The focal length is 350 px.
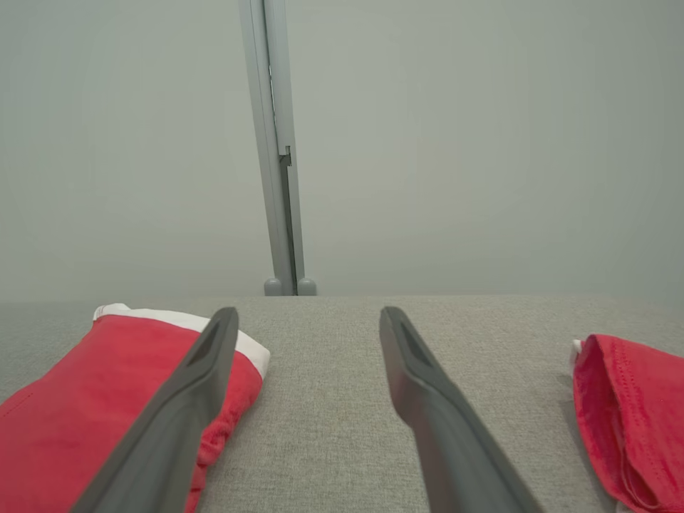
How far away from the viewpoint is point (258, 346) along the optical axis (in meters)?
0.245

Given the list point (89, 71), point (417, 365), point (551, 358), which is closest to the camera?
point (417, 365)

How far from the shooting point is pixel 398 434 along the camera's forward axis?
0.212m

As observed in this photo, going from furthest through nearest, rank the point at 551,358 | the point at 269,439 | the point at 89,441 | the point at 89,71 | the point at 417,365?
1. the point at 89,71
2. the point at 551,358
3. the point at 269,439
4. the point at 89,441
5. the point at 417,365

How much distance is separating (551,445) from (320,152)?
55.0 centimetres

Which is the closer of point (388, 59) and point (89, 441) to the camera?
point (89, 441)

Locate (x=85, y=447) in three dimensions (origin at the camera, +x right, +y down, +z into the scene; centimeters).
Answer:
(-12.9, 9.6, 15.6)

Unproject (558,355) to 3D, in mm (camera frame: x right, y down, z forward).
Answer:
(172, 80, 294)

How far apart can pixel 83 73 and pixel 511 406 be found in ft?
2.582

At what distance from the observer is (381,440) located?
8.15 inches

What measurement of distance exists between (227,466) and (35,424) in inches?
4.39

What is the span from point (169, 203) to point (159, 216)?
0.036 m

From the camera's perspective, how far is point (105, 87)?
59.7cm

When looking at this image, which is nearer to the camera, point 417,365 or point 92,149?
point 417,365

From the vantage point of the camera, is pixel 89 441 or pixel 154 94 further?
pixel 154 94

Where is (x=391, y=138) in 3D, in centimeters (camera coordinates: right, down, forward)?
(8.2, -20.0, 63.1)

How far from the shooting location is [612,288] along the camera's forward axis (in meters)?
0.719

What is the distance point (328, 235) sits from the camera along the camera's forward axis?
70.2 cm

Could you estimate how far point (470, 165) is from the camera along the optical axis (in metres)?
0.645

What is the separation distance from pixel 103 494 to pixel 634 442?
227 mm

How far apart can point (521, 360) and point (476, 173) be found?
0.436 m

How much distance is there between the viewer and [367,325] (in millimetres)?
339

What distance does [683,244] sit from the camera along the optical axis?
0.683m
